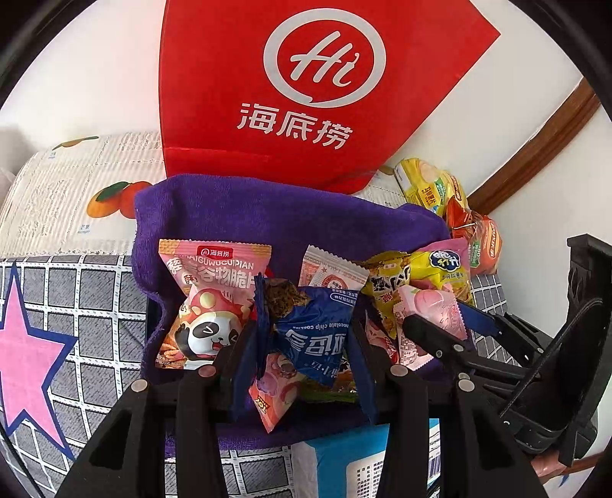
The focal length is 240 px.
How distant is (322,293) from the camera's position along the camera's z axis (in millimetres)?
124

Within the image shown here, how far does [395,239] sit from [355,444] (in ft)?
0.74

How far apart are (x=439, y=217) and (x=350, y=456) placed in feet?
0.98

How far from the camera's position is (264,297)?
0.409 ft

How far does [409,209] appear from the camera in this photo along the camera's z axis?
293mm

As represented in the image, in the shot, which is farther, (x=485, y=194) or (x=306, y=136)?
(x=485, y=194)

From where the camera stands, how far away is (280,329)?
115 mm

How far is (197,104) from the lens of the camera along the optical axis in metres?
0.13

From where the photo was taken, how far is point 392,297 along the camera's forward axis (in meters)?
0.20

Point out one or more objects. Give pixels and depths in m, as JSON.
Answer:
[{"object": "pink panda cereal-crisp packet", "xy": [207, 303], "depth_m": 0.121}, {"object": "blue chocolate chip cookie packet", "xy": [310, 337], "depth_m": 0.111}]

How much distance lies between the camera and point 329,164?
0.21m

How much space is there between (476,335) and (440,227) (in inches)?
6.98

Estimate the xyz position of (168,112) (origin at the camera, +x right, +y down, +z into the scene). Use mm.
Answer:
(-103, -119, 132)

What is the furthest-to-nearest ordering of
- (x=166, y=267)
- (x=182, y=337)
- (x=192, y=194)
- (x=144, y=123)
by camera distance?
1. (x=144, y=123)
2. (x=192, y=194)
3. (x=166, y=267)
4. (x=182, y=337)

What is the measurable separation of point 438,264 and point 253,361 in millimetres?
214

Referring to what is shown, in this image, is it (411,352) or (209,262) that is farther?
(411,352)

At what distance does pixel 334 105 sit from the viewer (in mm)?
150

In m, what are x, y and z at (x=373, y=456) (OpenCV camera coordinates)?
(0.048, 0.128, 0.114)
